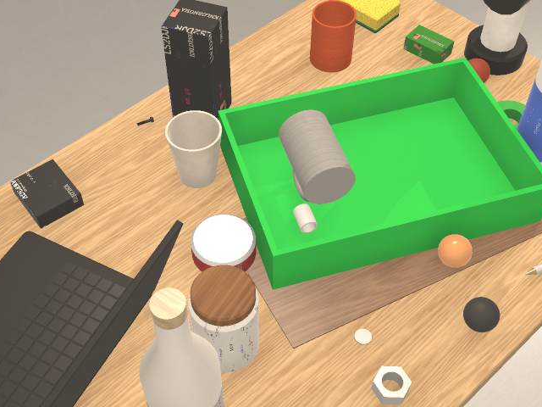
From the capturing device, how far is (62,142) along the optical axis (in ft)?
6.515

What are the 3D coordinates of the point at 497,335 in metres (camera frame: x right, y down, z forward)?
(0.277, 0.161, 0.960)

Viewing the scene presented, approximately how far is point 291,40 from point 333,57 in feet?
0.352

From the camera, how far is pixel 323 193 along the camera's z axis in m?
1.018

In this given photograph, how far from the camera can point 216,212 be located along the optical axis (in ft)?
3.529

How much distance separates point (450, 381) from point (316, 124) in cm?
36.6

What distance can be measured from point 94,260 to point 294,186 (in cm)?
29.6

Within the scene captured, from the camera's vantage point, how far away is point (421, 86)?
1.172 meters

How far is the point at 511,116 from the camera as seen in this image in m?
1.186

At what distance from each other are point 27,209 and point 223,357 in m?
0.376

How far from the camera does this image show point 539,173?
1027mm

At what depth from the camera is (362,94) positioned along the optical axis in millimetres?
1145

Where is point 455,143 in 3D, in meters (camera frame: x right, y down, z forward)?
(0.271, -0.088, 1.152)

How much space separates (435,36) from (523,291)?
47.3 cm

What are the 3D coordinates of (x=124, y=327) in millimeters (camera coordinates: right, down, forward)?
(-173, 147, 915)

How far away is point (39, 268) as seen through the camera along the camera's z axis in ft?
3.282

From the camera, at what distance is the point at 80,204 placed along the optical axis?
1.075m

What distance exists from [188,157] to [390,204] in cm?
28.7
